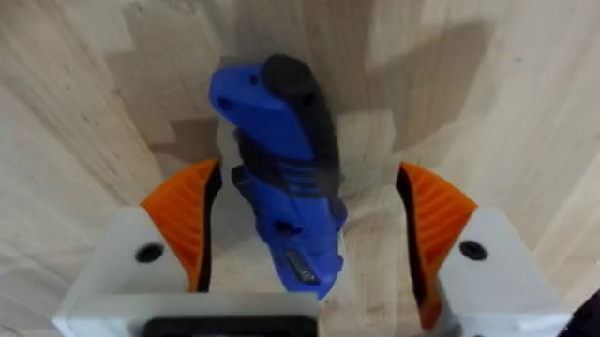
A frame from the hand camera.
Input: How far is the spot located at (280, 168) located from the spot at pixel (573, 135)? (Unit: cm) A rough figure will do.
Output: My estimate is 20 centimeters.
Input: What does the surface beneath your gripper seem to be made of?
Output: Wood
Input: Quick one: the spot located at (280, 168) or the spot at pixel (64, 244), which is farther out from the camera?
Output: I'd go with the spot at pixel (64, 244).
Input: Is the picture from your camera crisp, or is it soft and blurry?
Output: Soft and blurry
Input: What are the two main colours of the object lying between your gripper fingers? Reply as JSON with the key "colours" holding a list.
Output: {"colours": ["blue", "black"]}
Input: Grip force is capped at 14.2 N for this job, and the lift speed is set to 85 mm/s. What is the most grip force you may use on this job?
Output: 14.2 N
